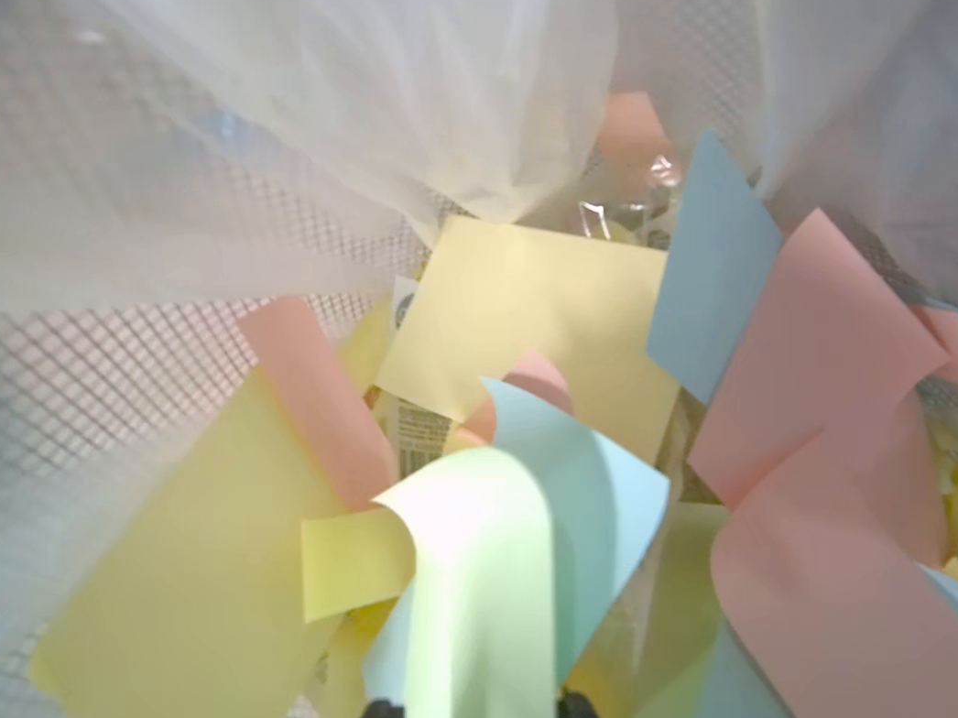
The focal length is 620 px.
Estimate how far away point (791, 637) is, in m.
0.123
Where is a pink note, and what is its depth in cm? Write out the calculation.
Pixel: (333, 422)
Edges: (289, 421), (352, 382)
Size in pixels = sqrt((352 - 289)^2 + (421 - 382)^2) = 74 px
Real size: about 1.9 cm
Depth = focal length * real size / size in pixels = 620 * 1.9 / 74 = 15.9 cm
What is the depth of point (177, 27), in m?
0.064
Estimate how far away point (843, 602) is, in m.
0.129
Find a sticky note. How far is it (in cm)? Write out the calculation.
Pixel: (730, 239)
Edges: (691, 392), (742, 175)
Size in pixels = sqrt((742 - 691)^2 + (392 - 175)^2) = 223 px
Real size: about 5.0 cm
Depth = focal length * real size / size in pixels = 620 * 5.0 / 223 = 13.9 cm
